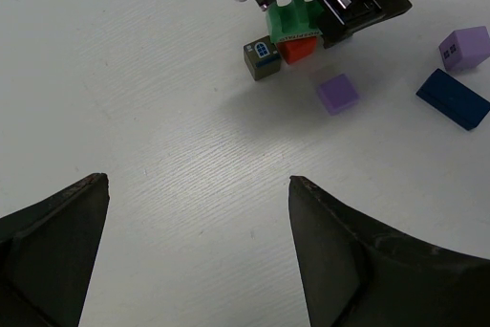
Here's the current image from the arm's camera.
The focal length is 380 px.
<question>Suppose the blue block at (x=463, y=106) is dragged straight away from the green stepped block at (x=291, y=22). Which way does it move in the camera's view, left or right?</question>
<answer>Right</answer>
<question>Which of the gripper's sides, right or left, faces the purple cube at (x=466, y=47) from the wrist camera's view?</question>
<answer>Right</answer>
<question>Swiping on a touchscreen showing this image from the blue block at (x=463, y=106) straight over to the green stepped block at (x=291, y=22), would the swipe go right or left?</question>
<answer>Left</answer>
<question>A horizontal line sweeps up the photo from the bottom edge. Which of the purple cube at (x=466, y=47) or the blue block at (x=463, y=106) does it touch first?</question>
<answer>The blue block</answer>
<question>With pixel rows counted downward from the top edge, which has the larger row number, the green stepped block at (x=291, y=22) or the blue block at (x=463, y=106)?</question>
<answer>The blue block</answer>
